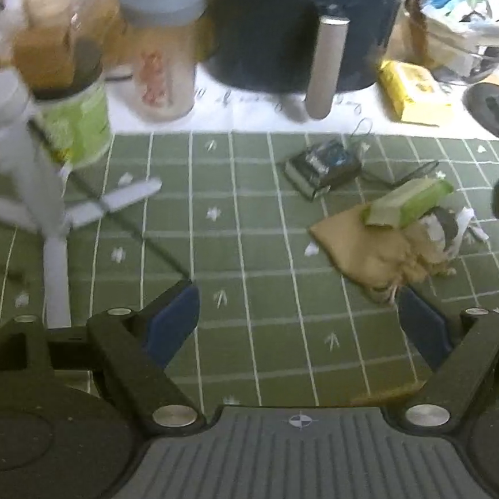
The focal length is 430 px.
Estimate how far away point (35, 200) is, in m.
0.305
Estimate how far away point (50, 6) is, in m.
0.324
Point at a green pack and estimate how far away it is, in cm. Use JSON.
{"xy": [407, 202], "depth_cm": 44.6}
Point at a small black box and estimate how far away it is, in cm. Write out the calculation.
Position in the image: (321, 167)
Endpoints: (313, 145), (335, 189)
Span in pixels = sqrt((335 - 313)^2 + (189 - 145)^2) = 49 px
True span: about 5.7 cm
Distance = focal length * true span / span in pixels = 430 * 5.7 / 49 = 50.0 cm
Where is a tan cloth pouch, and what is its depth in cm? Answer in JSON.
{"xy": [361, 251], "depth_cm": 43.0}
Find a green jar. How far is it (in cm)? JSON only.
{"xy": [73, 118], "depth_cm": 38.5}
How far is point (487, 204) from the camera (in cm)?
51.6
